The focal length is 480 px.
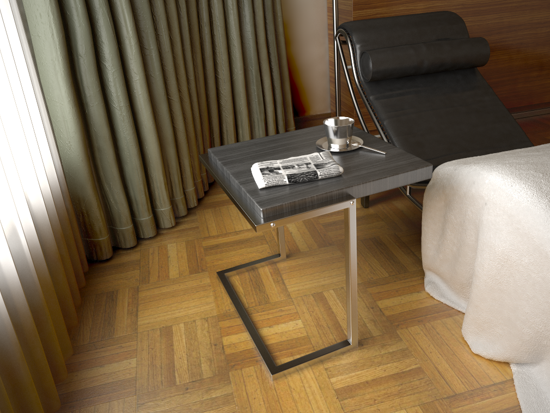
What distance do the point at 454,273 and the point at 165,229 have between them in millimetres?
1251

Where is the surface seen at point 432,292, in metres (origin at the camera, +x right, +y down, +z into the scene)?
(0.52, 0.29, 1.63)

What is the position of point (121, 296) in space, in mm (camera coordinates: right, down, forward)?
(-556, 324, 1778)

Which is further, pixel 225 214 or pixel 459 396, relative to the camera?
pixel 225 214

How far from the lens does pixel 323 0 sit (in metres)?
2.93

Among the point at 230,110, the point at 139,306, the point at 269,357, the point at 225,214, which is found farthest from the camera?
the point at 230,110

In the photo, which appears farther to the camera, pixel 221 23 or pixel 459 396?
pixel 221 23

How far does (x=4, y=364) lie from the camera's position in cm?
108

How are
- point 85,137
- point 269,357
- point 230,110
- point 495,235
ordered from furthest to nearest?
point 230,110 → point 85,137 → point 269,357 → point 495,235

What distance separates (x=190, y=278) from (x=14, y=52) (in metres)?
0.97

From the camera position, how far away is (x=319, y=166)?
4.38ft

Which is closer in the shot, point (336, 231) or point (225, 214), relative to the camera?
point (336, 231)

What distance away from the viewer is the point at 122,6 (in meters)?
1.74

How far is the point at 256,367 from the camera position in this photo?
143 cm

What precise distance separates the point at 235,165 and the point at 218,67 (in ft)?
3.91

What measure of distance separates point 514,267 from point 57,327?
4.13 feet

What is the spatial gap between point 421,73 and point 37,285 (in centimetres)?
165

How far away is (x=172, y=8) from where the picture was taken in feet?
6.55

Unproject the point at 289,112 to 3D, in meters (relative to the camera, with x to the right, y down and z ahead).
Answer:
(0.09, -0.58, 2.93)

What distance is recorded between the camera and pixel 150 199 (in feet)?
6.94

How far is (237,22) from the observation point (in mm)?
2403

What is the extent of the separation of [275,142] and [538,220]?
80 centimetres

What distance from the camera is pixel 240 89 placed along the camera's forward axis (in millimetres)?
2562
